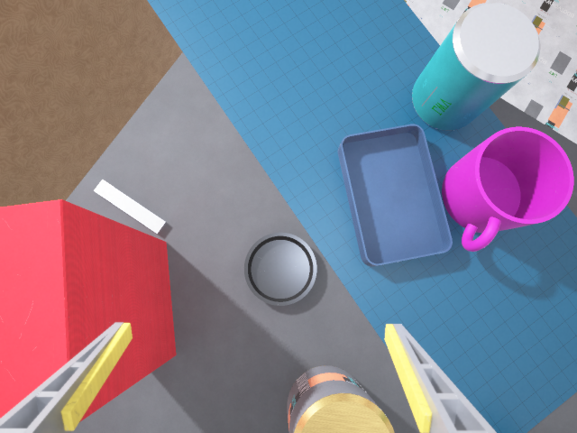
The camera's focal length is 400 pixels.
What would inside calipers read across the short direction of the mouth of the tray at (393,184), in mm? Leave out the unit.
84
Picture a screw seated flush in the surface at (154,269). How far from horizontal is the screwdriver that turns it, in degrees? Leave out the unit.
0
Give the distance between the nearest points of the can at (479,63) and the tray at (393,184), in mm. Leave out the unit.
17
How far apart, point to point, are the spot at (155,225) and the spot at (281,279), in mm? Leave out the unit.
136
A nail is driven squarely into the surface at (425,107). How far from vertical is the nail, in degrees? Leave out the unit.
90
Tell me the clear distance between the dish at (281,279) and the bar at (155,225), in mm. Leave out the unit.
88
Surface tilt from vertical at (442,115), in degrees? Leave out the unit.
0
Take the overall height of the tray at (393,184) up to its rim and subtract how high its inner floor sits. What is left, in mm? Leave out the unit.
20
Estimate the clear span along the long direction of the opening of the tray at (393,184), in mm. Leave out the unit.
130
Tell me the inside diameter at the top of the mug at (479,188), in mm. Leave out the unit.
79
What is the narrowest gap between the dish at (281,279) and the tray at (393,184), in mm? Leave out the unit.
46
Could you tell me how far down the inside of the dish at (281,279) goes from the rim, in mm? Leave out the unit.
9
